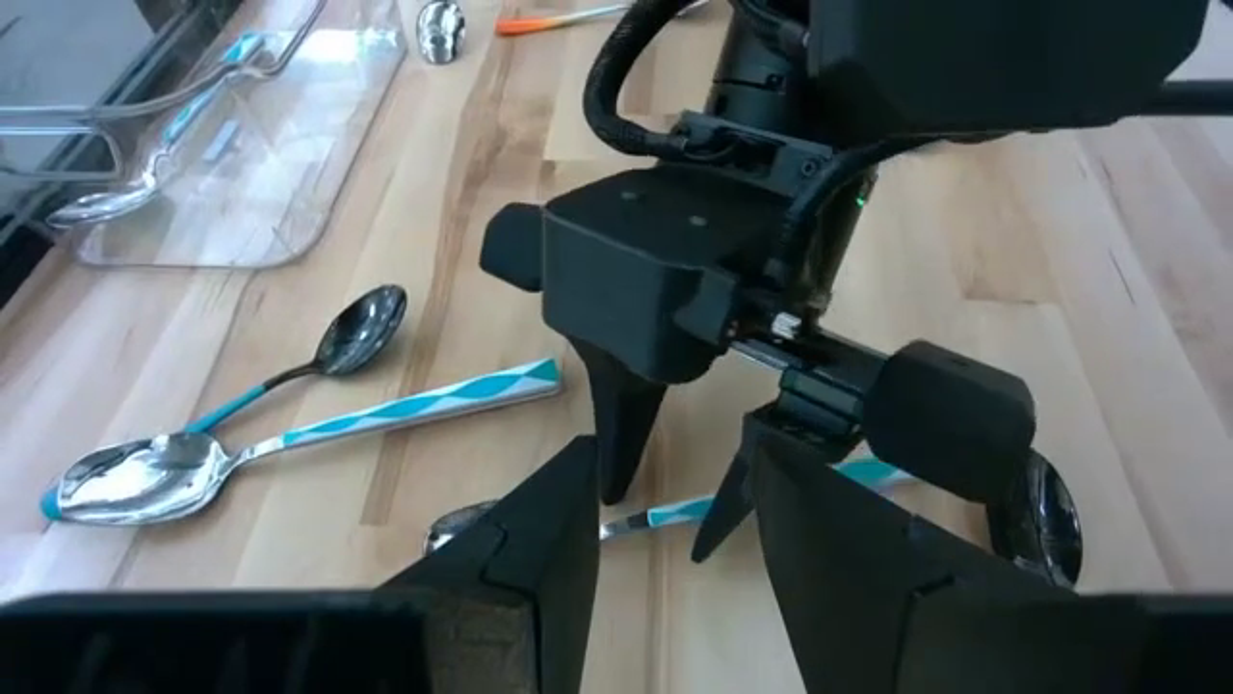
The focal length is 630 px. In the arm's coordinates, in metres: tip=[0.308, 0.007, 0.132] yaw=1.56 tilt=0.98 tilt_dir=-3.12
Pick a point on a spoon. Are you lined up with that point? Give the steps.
Spoon: pixel (143, 482)
Spot straight below the gripper: (671, 638)
Offset right in the image: about -0.209 m
Offset up in the image: about 0.054 m
Image right, in the arm's axes = (cos(yaw), sin(yaw)) = (cos(1.56), sin(1.56)) = (0.011, 1.000)
Image up, in the arm's axes = (-sin(yaw), cos(yaw)) = (-1.000, 0.011)
Move = offset right * image right + offset up * image up = -0.209 * (0.011, 1.000) + 0.054 * (-1.000, 0.011) = (-0.056, -0.208) m
New position = tip + move = (0.308, 0.007) + (-0.056, -0.208) = (0.252, -0.201) m
Length of the move = sqrt((-0.056)^2 + (-0.208)^2) = 0.215 m
Lined up (within 0.02 m)? 0.215 >= 0.02, so no
